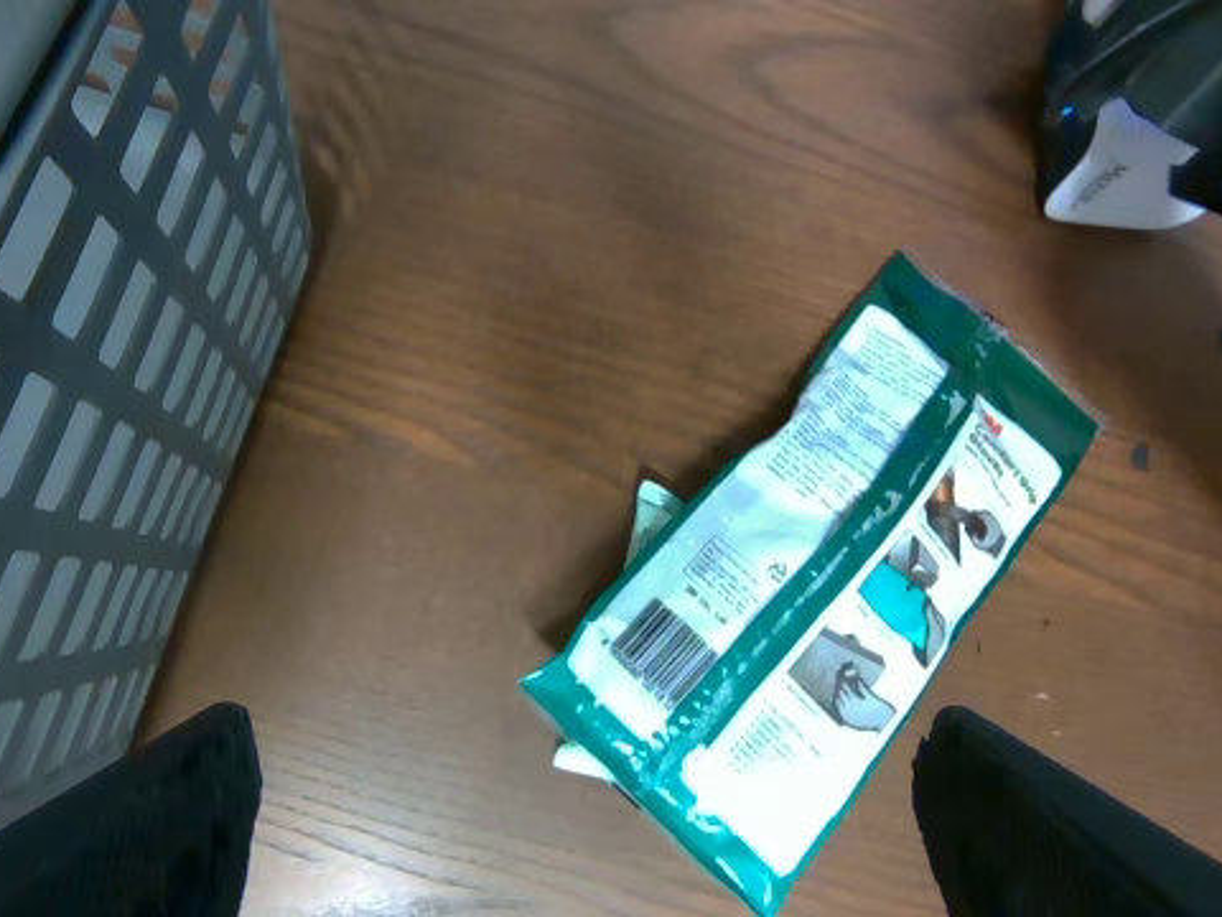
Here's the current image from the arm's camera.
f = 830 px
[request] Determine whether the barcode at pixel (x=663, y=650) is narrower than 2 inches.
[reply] yes
